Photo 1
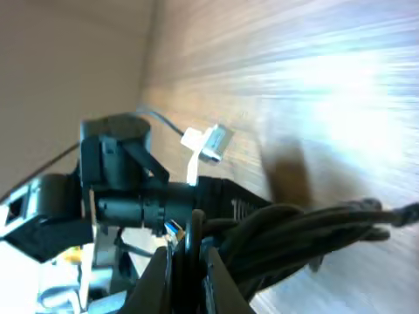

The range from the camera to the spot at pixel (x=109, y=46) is 0.863 m.
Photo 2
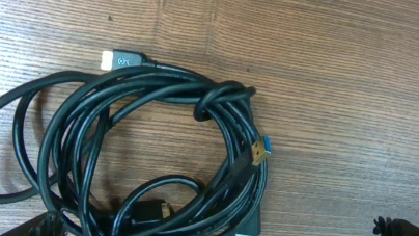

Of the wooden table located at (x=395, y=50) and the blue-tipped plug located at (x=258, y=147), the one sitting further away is the wooden table.
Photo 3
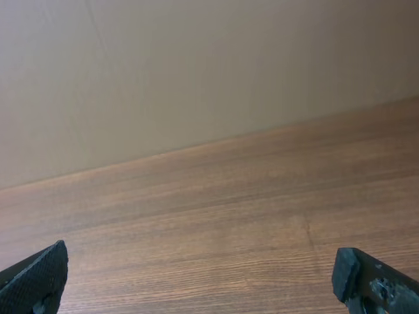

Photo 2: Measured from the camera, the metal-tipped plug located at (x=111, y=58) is 0.227 m away.
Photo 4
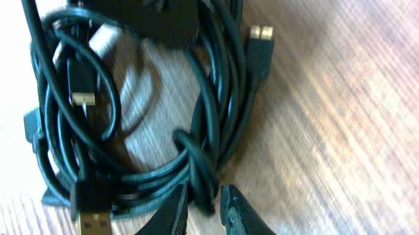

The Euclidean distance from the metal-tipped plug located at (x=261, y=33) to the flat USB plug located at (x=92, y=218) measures 0.130 m.
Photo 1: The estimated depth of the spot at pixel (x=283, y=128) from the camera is 0.360 m.
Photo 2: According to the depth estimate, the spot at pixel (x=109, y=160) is 0.228 m from the camera.
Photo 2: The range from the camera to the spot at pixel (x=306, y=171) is 0.249 m.
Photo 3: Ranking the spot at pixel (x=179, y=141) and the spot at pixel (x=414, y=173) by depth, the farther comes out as the spot at pixel (x=179, y=141).
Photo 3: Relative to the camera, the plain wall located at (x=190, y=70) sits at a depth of 0.565 m.
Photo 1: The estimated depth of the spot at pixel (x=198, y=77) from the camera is 0.576 m.
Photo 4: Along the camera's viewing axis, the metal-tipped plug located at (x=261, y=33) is 0.113 m out.
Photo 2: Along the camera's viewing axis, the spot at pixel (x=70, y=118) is 0.202 m out.
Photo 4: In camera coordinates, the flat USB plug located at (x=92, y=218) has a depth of 0.106 m.
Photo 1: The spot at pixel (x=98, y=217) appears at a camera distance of 0.284 m.
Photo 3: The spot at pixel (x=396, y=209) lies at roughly 0.331 m from the camera.
